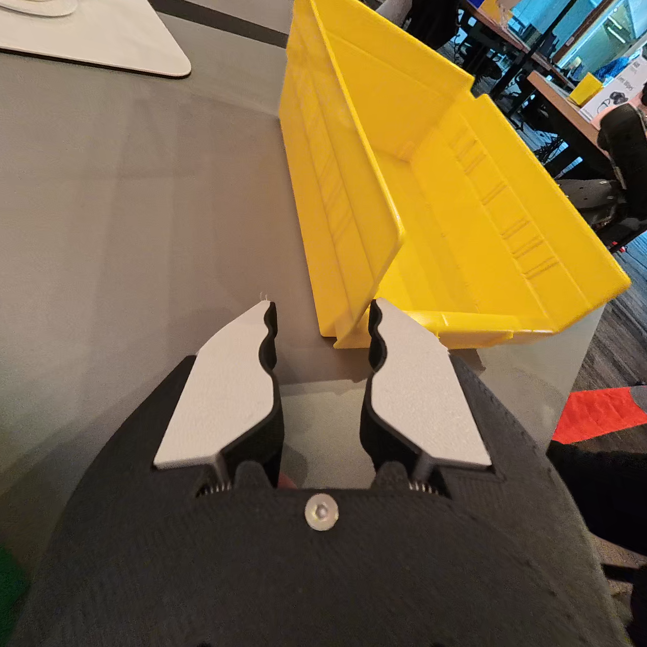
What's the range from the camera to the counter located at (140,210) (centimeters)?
17.5 cm
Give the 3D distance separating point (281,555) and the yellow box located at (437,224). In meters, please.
0.353 m
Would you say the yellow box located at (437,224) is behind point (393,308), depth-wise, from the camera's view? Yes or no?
Yes
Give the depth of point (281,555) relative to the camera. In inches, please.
1.7 in
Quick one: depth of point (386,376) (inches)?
3.3 in
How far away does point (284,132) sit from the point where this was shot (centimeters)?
26.4 cm
